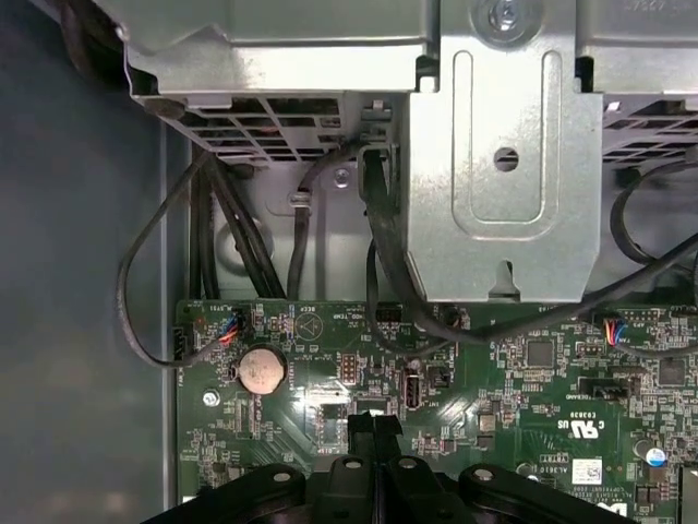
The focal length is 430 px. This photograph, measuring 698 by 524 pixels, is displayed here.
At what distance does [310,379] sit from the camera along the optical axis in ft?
0.639

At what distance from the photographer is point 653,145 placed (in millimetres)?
161

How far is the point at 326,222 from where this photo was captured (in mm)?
207

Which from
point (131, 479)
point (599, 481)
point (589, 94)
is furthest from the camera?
point (599, 481)

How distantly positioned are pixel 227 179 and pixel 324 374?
9.9 centimetres

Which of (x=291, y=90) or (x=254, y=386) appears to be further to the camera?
(x=254, y=386)

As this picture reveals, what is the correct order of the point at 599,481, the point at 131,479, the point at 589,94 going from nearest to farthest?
1. the point at 589,94
2. the point at 131,479
3. the point at 599,481

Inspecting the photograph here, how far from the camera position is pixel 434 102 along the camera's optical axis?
0.109 meters

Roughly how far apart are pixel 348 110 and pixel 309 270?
0.097 meters

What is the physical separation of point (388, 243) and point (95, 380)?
10.5cm

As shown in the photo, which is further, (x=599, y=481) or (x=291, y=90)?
(x=599, y=481)

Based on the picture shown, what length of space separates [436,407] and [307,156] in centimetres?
12.6

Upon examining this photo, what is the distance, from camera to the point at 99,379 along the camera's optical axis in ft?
0.468

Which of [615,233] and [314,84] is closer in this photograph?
[314,84]

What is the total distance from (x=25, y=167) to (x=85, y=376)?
0.065 meters

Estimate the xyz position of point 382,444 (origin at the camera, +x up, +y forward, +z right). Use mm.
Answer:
(-54, 131, 10)

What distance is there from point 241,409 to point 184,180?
0.104 metres

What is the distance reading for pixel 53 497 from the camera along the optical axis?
121mm

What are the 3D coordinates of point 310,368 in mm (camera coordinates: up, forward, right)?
(-46, 195, -17)

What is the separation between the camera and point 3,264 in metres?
0.103

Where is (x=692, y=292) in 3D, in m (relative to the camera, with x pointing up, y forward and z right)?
(-0.011, 0.195, 0.157)

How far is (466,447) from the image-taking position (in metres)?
0.194

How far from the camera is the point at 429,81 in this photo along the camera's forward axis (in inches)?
4.36
